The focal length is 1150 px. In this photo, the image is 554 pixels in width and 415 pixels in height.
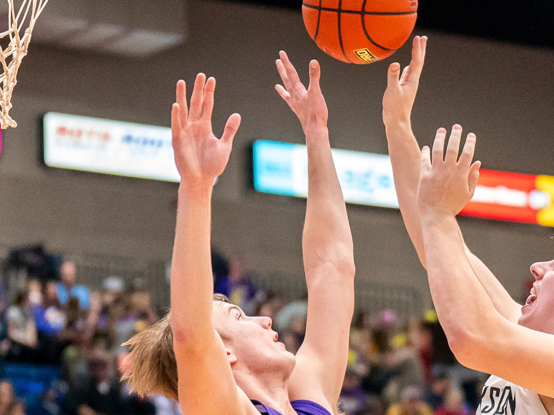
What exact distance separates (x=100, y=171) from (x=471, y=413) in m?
5.81

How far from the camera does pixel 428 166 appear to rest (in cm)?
338

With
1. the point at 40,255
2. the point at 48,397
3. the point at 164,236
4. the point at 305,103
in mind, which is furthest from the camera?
the point at 164,236

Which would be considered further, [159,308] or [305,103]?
[159,308]

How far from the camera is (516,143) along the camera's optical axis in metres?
18.3

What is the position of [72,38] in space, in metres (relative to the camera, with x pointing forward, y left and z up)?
(14.80, 2.63, 2.17)

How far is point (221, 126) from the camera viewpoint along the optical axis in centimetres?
1583

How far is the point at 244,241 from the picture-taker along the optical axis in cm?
1603

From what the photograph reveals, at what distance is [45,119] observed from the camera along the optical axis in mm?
14816

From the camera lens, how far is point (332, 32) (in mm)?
4544

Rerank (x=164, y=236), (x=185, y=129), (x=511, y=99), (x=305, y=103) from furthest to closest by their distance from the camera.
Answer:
(x=511, y=99), (x=164, y=236), (x=305, y=103), (x=185, y=129)

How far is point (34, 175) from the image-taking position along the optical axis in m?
14.9

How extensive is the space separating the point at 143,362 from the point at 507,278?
14709 millimetres

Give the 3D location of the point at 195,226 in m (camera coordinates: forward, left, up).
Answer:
(3.01, 0.21, -0.05)

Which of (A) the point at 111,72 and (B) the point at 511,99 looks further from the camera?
(B) the point at 511,99

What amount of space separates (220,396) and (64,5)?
1141 cm

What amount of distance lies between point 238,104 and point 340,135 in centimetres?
165

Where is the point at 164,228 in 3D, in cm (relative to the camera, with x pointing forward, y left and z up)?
(1561, 153, -29)

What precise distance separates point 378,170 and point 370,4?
12509 millimetres

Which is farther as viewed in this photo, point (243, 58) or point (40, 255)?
point (243, 58)

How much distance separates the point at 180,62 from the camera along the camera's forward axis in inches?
639

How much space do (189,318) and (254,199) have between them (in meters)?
13.1

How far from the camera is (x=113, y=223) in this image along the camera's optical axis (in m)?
15.3
